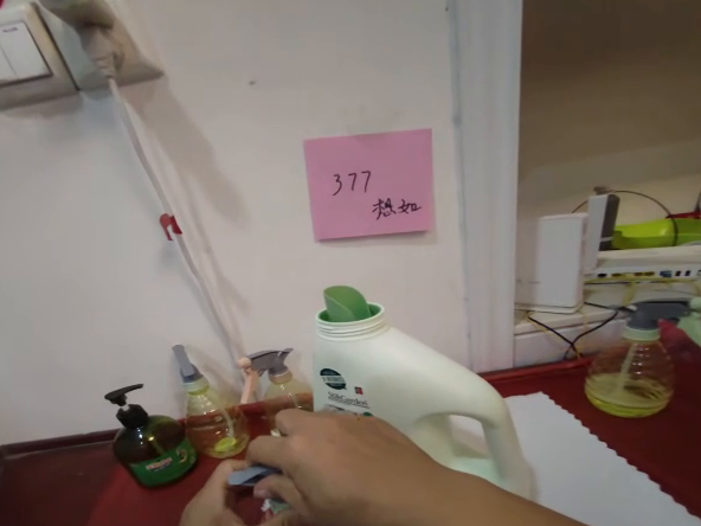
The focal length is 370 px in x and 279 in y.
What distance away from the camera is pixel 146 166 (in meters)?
0.391

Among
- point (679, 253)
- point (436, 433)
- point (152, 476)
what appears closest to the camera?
point (436, 433)

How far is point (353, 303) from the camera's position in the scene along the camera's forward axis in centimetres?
30.1

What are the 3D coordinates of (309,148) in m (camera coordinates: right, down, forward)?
(-0.047, -0.155, 0.438)

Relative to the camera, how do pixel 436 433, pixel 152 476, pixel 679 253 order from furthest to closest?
pixel 679 253 > pixel 152 476 > pixel 436 433

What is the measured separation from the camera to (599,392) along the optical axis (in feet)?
1.476

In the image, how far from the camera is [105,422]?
48.4 centimetres

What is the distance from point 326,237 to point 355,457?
1.107 feet

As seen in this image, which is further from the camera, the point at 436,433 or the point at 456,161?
the point at 456,161

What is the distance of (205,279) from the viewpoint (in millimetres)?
452

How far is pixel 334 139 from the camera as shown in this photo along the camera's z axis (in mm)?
441

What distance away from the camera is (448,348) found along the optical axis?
1.745ft

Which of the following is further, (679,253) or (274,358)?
(679,253)

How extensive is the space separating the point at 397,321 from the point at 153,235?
13.32 inches

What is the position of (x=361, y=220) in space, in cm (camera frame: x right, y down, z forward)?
(1.0, -6.1, 46.1)

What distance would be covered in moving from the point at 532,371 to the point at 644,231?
0.513 m

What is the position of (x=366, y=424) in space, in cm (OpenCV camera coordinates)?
(1.0, 12.6, 20.3)

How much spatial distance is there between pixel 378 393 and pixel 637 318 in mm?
313

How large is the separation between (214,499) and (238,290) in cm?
30.8

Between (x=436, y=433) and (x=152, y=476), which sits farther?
(x=152, y=476)

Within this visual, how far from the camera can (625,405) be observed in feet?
1.438

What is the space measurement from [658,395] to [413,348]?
14.35 inches

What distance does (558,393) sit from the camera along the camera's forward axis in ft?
1.591
